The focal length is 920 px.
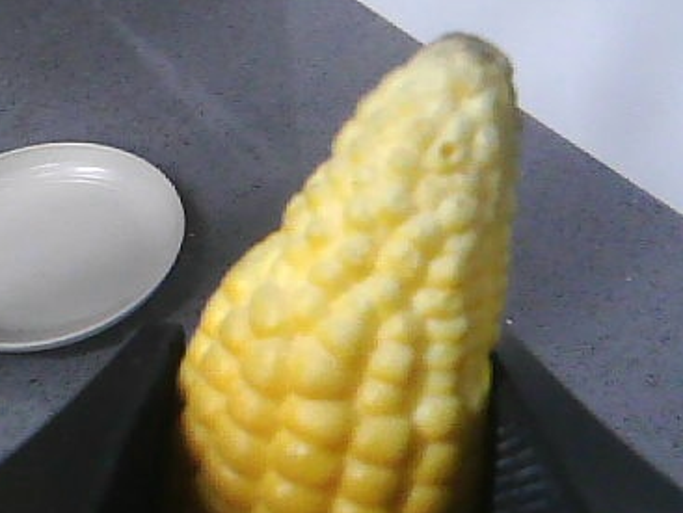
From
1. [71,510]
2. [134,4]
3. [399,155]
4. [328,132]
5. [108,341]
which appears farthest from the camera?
[134,4]

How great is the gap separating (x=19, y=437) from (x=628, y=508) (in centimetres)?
55.8

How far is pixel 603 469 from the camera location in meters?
0.086

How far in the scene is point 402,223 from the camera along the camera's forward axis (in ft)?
0.319

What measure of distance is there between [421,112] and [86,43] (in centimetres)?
83.2

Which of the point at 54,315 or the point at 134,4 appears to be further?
the point at 134,4

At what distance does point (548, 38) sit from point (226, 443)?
711 millimetres

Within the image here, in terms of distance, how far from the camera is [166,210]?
693 mm

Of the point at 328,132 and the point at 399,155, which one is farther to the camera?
the point at 328,132

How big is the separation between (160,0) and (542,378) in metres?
0.890

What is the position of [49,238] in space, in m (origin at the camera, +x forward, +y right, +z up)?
(0.689, -0.218, 0.013)

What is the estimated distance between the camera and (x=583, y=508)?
0.259 feet

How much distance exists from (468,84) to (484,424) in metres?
0.038

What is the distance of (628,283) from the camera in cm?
68.3

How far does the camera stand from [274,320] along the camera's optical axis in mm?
99

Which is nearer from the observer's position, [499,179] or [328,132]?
[499,179]

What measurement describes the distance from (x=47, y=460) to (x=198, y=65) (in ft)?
2.627

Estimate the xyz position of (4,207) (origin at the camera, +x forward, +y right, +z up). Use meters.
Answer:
(0.706, -0.259, 0.038)

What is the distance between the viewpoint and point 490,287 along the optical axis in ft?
0.337

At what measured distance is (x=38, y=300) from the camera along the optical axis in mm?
649

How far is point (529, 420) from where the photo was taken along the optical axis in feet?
0.307

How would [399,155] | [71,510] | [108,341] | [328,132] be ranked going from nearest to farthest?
[71,510]
[399,155]
[108,341]
[328,132]

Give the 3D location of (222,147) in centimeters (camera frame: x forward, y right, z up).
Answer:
(77.5, -10.1, 9.3)
